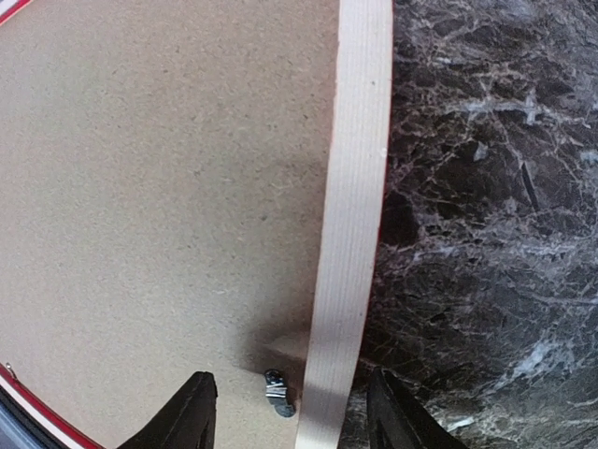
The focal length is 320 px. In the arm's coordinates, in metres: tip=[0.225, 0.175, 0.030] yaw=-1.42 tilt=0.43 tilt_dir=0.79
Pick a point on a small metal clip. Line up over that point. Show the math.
Small metal clip: at (277, 390)
Going straight down, the gripper lands at: (302, 366)
Error right in the picture ≈ -0.009 m
Error up in the picture ≈ -0.010 m
Picture right, in the arm's axes = (cos(yaw), sin(yaw)) = (cos(-1.42), sin(-1.42)) = (0.150, -0.989)
Picture up, in the arm's axes = (-sin(yaw), cos(yaw)) = (0.989, 0.150)
Move = error right · picture right + error up · picture up = -0.009 · (0.150, -0.989) + (-0.010) · (0.989, 0.150) = (-0.011, 0.007) m
Goal = tip + move = (0.225, 0.175) + (-0.011, 0.007) = (0.214, 0.182) m
Length of the move = √((-0.011)² + 0.007²) = 0.013 m
Already lined up (within 0.02 m)? 0.013 < 0.02, so yes
